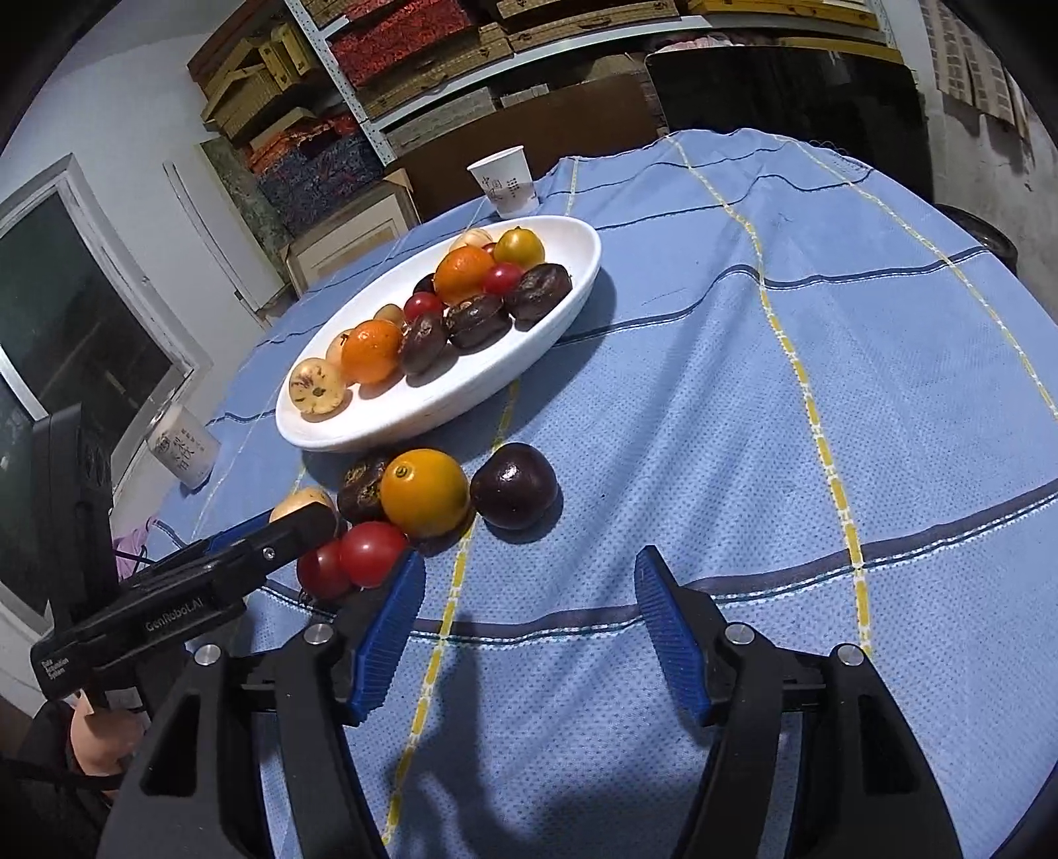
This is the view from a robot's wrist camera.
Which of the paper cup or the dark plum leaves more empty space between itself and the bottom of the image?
The paper cup.

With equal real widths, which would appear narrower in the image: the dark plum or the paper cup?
The paper cup.

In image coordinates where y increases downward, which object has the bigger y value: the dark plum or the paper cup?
The dark plum.

